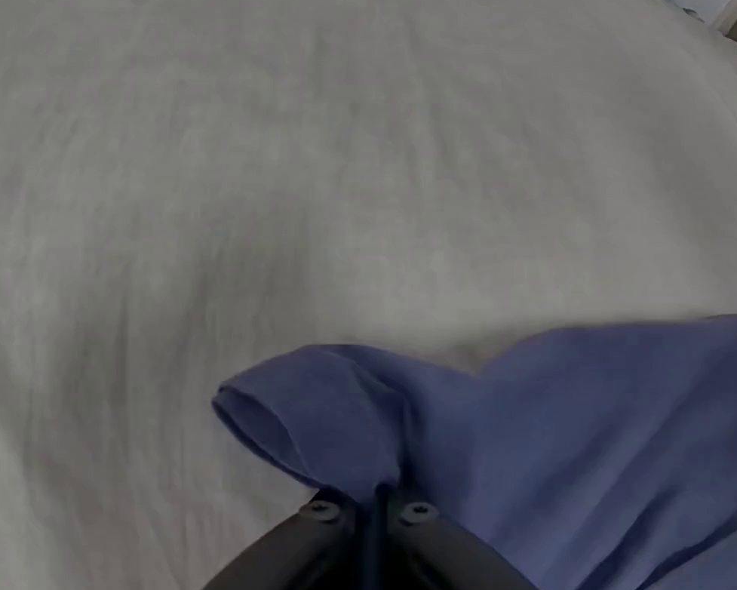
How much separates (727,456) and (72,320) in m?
0.30

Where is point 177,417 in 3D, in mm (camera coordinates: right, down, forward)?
(-60, 38, 122)

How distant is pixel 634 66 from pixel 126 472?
51.3cm

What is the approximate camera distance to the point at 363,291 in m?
0.16

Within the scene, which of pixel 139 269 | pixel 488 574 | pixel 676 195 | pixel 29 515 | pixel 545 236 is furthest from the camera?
pixel 676 195

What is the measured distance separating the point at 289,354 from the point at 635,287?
0.18m

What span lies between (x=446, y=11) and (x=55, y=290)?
314 millimetres

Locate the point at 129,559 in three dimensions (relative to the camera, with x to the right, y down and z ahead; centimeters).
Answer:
(-7.2, 7.9, 9.9)

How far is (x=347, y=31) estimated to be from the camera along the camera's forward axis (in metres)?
0.23

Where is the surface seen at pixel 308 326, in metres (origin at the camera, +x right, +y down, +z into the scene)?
(-0.021, 0.011, 0.146)

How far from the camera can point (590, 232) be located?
0.672 ft

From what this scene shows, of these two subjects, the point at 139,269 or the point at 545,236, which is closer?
the point at 139,269

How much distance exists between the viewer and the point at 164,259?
144 mm

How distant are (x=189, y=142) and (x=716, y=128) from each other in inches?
20.52

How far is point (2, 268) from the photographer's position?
0.410ft

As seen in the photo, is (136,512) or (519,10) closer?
(136,512)

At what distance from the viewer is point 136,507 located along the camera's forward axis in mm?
107

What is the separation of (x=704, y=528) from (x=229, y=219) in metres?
0.26

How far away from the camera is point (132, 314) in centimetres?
13.2

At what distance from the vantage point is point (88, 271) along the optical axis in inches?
5.29

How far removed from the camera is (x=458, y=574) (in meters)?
0.07

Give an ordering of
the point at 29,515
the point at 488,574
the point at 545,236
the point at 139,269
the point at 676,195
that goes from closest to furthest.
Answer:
the point at 488,574
the point at 29,515
the point at 139,269
the point at 545,236
the point at 676,195

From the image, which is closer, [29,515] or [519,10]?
[29,515]
